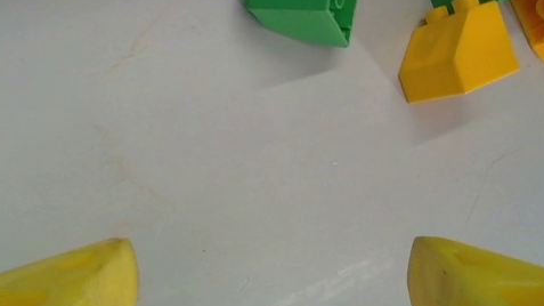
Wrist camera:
**Question:** As pictured, is the yellow sloped brick located at (459,56) to the left or the right of the gripper fingers?
(1) right
(2) left
**Answer:** 1

**Question:** Would 50 mm of travel straight ahead put the fingertips further forward than the yellow sloped brick located at (459,56)?
(1) No
(2) Yes
**Answer:** 1

**Question:** Quick question: up or down in the image to get the gripper away from the yellow sloped brick located at (459,56)?
(1) up
(2) down
**Answer:** 2

